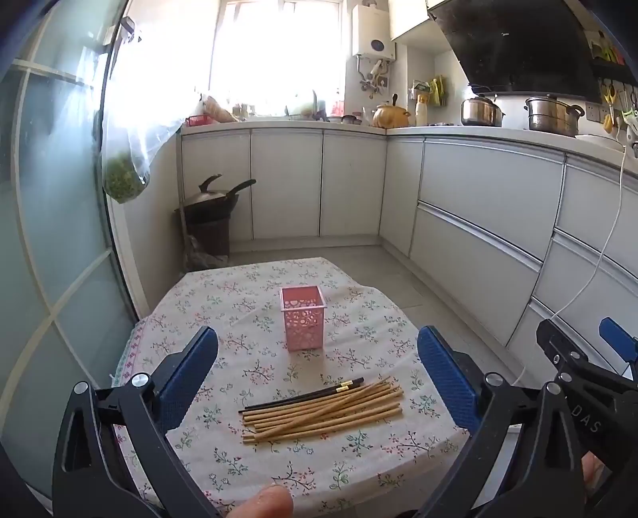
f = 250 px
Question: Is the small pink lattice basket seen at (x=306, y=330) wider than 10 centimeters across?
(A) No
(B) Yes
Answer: A

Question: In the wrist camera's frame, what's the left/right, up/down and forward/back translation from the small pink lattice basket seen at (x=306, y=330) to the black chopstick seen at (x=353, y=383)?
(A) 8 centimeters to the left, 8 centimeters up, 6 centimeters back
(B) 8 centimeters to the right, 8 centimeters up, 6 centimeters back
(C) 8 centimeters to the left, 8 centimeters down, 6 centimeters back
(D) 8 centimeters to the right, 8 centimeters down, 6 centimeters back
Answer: D

